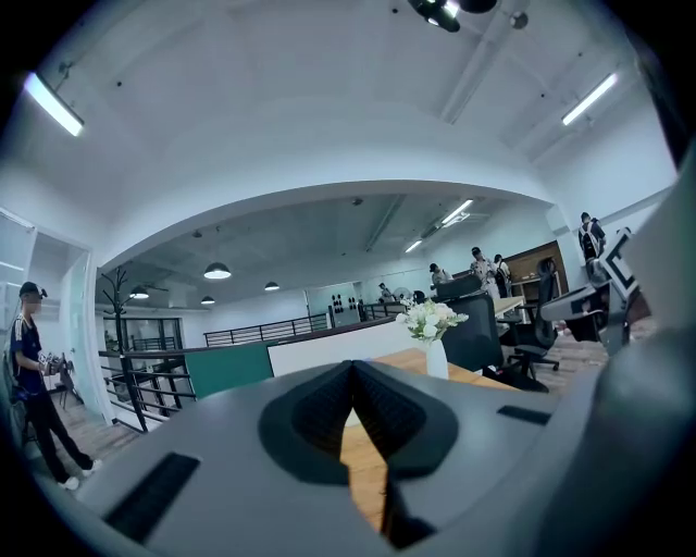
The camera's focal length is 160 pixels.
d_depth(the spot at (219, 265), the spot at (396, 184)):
1.2 m.
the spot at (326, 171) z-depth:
1.3 m.
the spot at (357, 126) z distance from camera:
1.4 m.
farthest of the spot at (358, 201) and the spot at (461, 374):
The spot at (358, 201).
